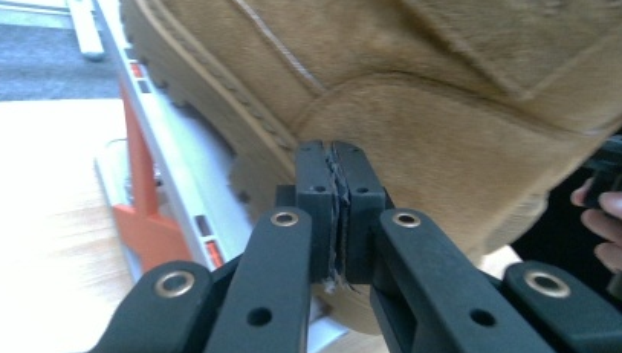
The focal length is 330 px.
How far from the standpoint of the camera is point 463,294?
0.055 m

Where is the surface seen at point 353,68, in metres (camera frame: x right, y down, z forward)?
(0.013, -0.033, 0.101)

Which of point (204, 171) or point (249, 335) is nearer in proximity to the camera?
point (249, 335)

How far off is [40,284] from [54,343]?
4.4cm

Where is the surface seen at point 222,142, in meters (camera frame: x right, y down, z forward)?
(-0.044, -0.017, 0.163)

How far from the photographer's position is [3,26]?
110.9cm

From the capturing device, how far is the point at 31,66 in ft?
3.496

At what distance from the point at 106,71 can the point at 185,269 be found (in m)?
1.414

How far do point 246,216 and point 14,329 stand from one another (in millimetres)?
201

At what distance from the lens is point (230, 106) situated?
0.441 ft

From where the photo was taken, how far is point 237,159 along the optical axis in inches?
5.53

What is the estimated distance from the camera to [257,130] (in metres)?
0.127

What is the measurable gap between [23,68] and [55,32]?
233 millimetres

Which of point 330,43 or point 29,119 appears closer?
point 330,43

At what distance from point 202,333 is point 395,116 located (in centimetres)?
7.8

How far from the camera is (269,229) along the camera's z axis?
7.1 cm

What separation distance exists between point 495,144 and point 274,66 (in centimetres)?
7.6

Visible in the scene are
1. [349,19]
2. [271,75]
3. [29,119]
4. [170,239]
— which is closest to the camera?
[349,19]

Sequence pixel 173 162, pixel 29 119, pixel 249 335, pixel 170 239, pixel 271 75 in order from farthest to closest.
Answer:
pixel 29 119 → pixel 170 239 → pixel 173 162 → pixel 271 75 → pixel 249 335

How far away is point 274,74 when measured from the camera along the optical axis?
118 mm

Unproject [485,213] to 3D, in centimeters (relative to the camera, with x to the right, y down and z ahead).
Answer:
(5.7, 1.2, 10.9)

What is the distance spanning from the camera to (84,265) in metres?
0.255

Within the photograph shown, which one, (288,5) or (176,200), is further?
(176,200)
